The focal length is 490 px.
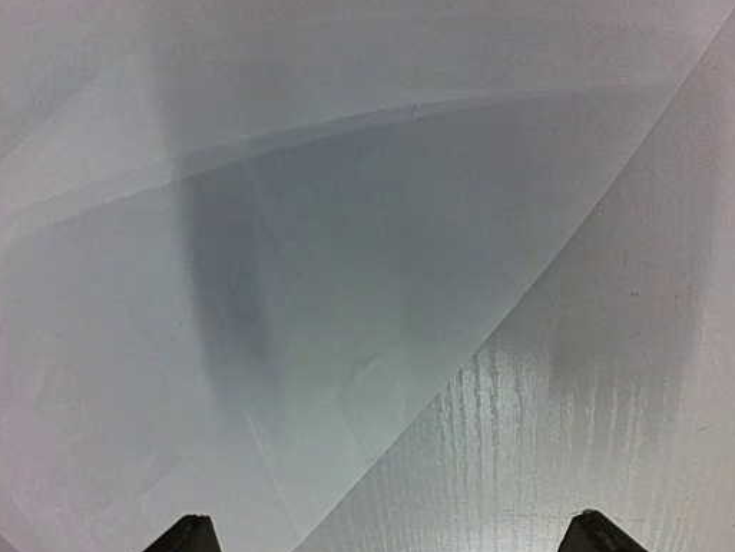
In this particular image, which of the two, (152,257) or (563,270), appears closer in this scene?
(563,270)

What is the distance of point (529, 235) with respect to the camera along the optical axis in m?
0.107

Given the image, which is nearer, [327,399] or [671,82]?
[671,82]

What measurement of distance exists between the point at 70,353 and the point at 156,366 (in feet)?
0.125

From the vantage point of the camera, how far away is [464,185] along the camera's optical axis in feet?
0.349

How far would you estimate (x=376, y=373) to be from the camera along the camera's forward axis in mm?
126

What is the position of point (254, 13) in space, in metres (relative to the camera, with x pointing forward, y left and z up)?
(0.102, 0.026, 0.061)

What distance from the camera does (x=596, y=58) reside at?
91 mm

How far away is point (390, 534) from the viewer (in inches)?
5.77

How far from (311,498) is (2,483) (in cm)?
18.7

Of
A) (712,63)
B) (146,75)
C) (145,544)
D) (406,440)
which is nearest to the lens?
(712,63)

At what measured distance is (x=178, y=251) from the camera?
0.126 m

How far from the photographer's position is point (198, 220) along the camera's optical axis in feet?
0.399

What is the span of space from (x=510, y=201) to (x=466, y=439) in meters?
0.066

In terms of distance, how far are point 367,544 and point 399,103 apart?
0.136m

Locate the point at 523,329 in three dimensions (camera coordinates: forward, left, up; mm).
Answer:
(115, -38, -13)

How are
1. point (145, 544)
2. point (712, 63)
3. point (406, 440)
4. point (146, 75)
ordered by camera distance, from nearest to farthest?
point (712, 63) → point (146, 75) → point (406, 440) → point (145, 544)

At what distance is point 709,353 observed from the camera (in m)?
0.106

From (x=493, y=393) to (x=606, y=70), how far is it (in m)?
0.083

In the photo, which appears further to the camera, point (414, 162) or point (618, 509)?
point (618, 509)

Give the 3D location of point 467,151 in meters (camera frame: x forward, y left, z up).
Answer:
(0.104, -0.022, 0.027)

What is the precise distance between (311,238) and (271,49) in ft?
0.150

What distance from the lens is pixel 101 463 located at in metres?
0.166
